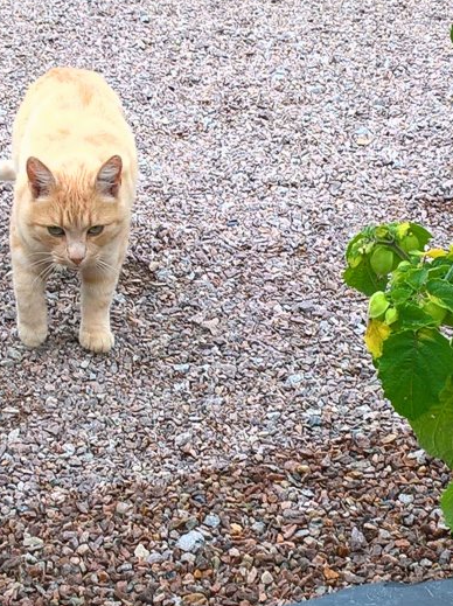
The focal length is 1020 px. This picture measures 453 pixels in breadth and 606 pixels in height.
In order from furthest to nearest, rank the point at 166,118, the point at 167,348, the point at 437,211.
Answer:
the point at 166,118 → the point at 437,211 → the point at 167,348

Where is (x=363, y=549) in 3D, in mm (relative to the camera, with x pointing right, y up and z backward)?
(347, -623, -2575)

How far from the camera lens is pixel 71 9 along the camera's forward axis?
607 cm

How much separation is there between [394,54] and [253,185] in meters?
1.60

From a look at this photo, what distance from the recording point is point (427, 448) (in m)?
1.76

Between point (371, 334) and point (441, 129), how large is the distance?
3.38m

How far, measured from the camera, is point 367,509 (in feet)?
8.87

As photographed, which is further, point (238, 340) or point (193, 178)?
point (193, 178)

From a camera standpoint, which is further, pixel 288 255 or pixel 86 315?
pixel 288 255

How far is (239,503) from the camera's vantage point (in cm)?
273

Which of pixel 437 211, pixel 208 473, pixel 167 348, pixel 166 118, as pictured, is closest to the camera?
pixel 208 473

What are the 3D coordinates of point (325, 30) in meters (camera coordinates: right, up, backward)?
(0.55, 1.53, -5.81)

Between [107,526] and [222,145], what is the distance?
8.00ft

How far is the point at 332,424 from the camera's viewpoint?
9.95 ft

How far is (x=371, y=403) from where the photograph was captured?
122 inches

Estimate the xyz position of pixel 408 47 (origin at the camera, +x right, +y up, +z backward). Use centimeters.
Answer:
(97, 137, -557)

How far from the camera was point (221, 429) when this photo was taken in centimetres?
302

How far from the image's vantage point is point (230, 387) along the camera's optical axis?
320cm

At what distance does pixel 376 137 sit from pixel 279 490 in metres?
2.40

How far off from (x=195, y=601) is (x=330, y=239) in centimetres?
190

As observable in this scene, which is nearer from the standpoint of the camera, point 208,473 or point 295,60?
point 208,473

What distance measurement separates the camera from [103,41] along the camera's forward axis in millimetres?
5700

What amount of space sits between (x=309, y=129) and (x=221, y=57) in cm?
97
